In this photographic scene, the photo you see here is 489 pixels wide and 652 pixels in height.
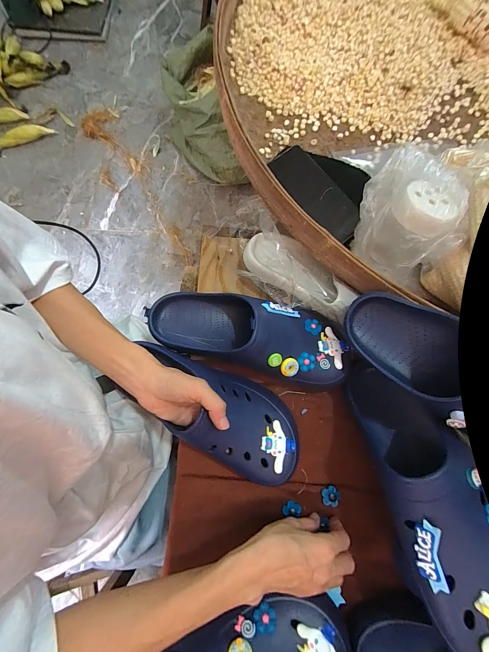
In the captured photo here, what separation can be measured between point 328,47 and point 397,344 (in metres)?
0.610

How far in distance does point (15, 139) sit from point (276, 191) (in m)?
1.760

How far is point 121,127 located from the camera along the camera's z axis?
4.811 feet

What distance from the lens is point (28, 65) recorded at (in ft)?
4.979

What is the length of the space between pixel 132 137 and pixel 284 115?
1260 mm

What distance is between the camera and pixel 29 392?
0.710 ft

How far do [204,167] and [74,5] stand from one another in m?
1.660

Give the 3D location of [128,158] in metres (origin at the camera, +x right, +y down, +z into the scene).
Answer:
(-0.569, -0.822, 1.367)

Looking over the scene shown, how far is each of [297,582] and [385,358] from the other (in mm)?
263

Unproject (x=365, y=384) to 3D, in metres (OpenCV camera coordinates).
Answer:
(0.178, 0.086, 0.410)

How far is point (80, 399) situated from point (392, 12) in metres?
0.905

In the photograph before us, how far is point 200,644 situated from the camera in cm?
28.9

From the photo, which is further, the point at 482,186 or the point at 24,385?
the point at 482,186

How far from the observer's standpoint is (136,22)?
6.282ft

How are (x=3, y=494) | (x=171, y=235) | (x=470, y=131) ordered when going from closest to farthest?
(x=3, y=494) → (x=470, y=131) → (x=171, y=235)

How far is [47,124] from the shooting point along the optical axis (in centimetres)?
145.3

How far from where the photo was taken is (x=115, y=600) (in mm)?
278

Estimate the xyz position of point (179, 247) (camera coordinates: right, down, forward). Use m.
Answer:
(-0.283, -0.345, 1.218)

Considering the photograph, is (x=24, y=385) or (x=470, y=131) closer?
(x=24, y=385)

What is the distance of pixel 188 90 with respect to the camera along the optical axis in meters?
1.195

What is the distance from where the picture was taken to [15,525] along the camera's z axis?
22.2 cm

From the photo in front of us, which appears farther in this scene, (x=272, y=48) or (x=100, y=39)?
(x=100, y=39)

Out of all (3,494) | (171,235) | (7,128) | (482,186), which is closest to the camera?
(3,494)
